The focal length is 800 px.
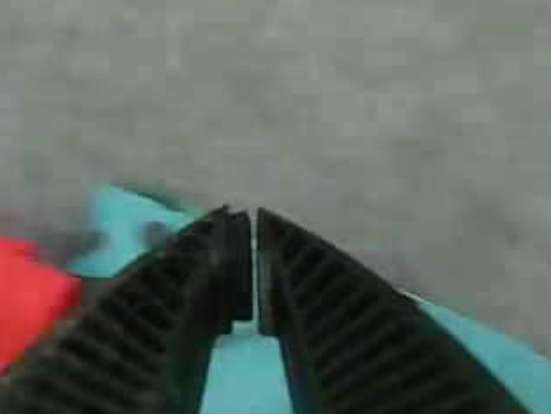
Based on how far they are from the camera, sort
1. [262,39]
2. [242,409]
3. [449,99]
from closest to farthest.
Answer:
[242,409] < [262,39] < [449,99]

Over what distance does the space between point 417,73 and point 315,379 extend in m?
0.216

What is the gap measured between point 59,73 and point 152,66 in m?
0.029

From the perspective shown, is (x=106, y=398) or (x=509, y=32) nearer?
(x=106, y=398)

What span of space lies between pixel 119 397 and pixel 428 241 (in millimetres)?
211

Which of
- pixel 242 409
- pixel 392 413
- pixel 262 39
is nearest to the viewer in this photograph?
pixel 392 413

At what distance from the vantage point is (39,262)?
0.242 m

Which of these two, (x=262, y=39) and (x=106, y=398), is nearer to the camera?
(x=106, y=398)

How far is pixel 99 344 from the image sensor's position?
0.339 ft

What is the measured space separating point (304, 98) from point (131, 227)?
8.1 centimetres

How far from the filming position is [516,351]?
0.929 feet

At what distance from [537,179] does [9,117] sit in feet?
0.649

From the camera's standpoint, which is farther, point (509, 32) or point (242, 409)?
point (509, 32)

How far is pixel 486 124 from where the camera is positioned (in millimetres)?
307

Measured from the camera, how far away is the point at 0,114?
239mm

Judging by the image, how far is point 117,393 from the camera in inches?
3.74

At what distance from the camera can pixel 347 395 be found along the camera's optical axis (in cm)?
9.6

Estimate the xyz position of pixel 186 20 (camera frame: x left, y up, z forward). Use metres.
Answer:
(0.030, 0.062, 0.263)

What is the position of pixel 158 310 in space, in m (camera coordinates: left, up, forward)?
(0.016, -0.014, 0.112)

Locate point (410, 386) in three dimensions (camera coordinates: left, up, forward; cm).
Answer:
(-1.6, -2.1, 9.6)

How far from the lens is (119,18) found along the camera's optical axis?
0.254 metres

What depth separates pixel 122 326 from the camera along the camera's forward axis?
10.8 centimetres

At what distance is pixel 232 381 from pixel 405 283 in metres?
0.077
